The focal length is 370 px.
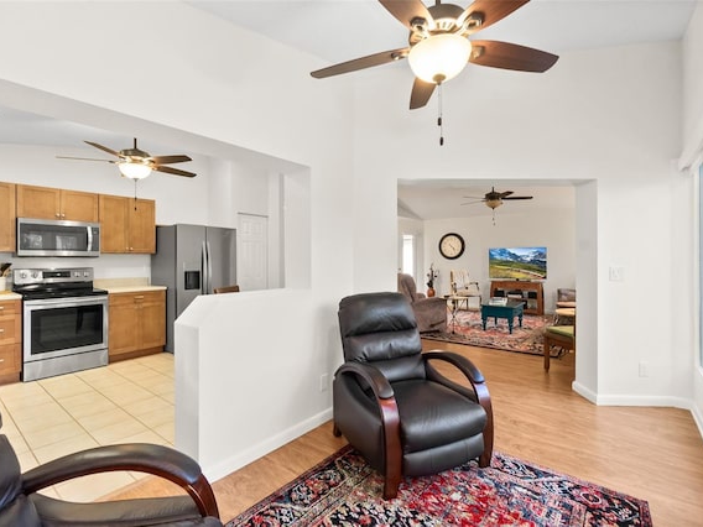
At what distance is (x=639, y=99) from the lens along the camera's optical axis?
10.4ft

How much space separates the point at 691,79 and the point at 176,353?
4.19 m

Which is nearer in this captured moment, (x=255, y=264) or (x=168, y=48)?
(x=168, y=48)

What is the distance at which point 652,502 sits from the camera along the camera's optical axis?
6.36 ft

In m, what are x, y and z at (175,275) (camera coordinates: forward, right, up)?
(4.97, -2.40, -0.16)

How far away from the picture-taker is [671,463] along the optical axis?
90.6 inches

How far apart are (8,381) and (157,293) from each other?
67.5 inches

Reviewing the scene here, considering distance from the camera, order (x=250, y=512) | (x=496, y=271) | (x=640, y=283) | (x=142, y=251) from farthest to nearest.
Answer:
(x=496, y=271)
(x=142, y=251)
(x=640, y=283)
(x=250, y=512)

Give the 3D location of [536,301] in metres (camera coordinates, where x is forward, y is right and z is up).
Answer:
(8.57, 4.34, -0.89)

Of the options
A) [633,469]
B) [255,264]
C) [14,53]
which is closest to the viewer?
[14,53]

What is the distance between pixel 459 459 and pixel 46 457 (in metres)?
2.68

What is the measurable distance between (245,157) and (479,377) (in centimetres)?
216

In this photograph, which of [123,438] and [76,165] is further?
[76,165]

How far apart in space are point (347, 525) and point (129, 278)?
470cm

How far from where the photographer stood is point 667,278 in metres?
3.13

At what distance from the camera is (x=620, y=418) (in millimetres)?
2941

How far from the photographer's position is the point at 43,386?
3.76 meters

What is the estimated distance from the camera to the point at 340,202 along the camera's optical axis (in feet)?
10.2

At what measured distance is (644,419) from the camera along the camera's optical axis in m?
2.91

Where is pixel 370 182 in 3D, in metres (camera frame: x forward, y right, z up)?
(3.30, 0.17, 0.73)

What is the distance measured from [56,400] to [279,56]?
3.64m

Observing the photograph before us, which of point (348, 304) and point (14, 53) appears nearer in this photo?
point (14, 53)

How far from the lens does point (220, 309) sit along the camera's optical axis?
7.37ft
